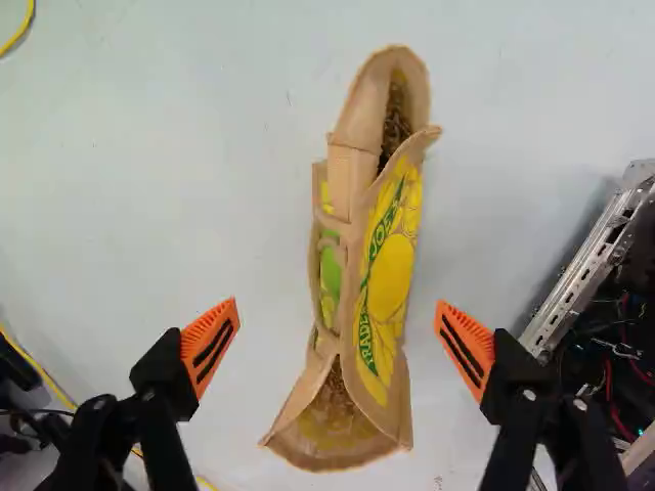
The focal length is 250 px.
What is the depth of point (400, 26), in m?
0.434
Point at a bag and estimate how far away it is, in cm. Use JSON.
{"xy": [389, 276], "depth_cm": 42.0}
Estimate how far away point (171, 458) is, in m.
0.082
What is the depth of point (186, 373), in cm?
11.8
